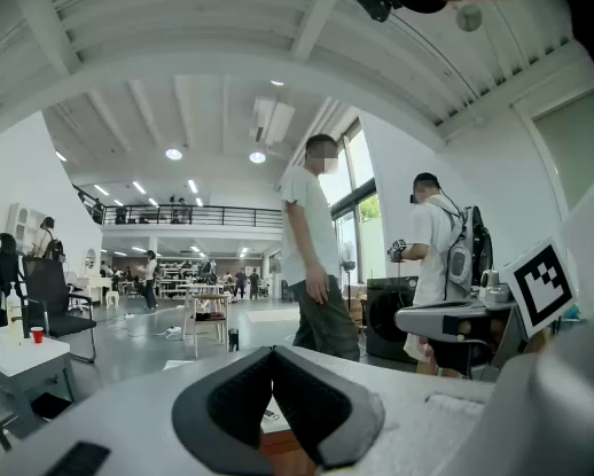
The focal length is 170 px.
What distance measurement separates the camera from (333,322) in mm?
755

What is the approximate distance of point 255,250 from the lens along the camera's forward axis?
22.592 feet

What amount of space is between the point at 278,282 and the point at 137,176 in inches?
278.26

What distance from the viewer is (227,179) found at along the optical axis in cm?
644.0

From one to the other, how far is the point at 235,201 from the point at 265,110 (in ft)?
11.480

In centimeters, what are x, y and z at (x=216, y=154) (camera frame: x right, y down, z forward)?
(-314.9, -346.9, 631.3)

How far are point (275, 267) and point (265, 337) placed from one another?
14.207 ft

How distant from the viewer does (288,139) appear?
5.447 metres

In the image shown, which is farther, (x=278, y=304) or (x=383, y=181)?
(x=278, y=304)

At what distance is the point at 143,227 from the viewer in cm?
484.3

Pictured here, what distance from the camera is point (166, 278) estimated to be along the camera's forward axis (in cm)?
506.7

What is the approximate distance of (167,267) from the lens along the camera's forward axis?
516.5 centimetres

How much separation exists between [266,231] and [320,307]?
580.8 cm

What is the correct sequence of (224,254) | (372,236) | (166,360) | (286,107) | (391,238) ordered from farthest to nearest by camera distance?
(224,254)
(286,107)
(372,236)
(391,238)
(166,360)

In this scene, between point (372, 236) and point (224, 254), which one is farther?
point (224, 254)

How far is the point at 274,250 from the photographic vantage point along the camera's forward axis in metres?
6.769

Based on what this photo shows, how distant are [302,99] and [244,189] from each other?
3939 millimetres

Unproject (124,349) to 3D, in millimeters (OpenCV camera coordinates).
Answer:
(-1944, 1233, 1159)

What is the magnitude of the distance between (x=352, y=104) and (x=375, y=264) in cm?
276.0

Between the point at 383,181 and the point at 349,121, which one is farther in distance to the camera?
the point at 349,121

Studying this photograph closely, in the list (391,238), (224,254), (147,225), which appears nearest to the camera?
(391,238)

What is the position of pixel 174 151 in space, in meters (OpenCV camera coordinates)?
(-3.852, -2.942, 4.641)

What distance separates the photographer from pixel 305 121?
15.541 ft
